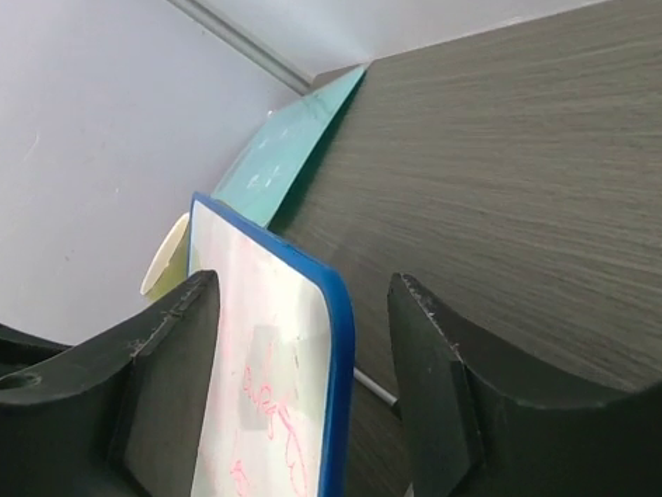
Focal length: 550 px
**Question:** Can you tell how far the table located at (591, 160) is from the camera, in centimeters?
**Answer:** 27.3 cm

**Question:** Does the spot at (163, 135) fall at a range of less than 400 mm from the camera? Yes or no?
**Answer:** no

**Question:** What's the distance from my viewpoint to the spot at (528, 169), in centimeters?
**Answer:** 31.0 cm

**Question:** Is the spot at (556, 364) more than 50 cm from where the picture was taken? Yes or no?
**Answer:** no

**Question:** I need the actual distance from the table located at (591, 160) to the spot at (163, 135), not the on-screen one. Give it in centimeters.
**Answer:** 69.6 cm

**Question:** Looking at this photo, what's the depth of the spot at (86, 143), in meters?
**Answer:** 0.800 m

